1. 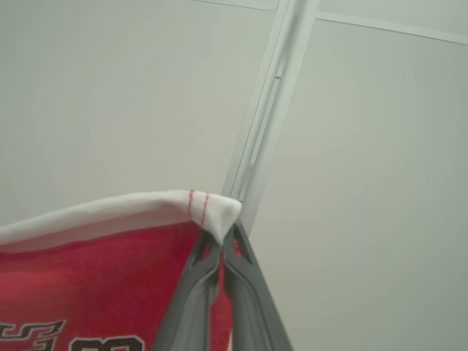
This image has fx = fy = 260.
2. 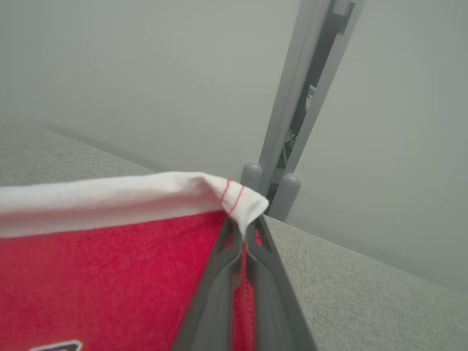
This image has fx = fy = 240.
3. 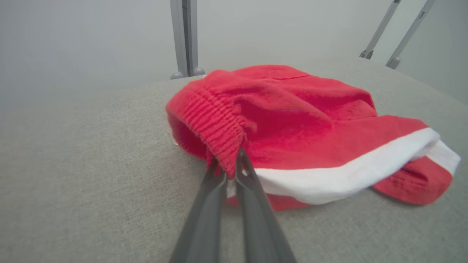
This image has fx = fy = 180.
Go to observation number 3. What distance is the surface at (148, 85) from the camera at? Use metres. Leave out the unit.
0.26

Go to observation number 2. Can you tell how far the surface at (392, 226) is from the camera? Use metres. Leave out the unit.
0.39

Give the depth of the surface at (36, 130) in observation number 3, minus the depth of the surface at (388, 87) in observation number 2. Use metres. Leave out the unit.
-0.14

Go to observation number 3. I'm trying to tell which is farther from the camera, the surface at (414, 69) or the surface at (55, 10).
surface at (414, 69)

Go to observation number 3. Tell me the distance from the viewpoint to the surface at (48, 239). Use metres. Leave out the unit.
0.11

